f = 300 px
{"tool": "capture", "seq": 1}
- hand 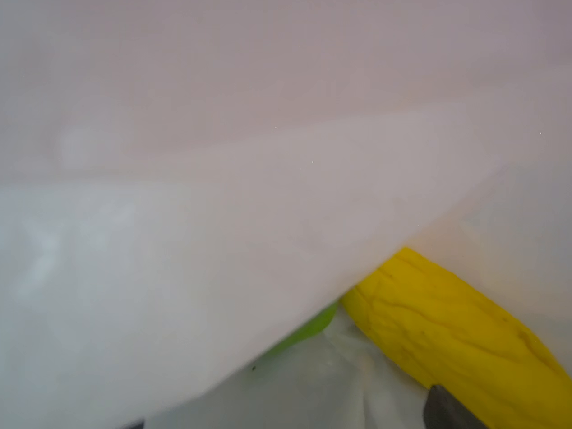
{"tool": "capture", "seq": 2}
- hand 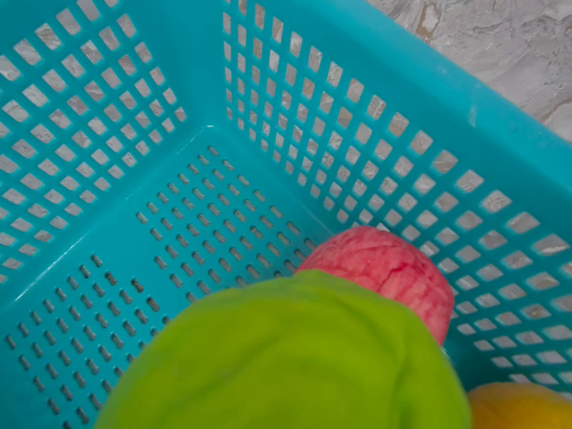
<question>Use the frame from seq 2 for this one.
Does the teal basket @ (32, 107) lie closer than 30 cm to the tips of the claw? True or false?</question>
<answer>true</answer>
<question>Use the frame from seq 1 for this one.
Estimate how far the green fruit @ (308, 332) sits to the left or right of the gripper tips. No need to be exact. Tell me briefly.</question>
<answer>Estimate: 2 cm right.</answer>
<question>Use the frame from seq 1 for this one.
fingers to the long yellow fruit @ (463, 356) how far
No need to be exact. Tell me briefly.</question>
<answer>I'd put it at 8 cm.</answer>
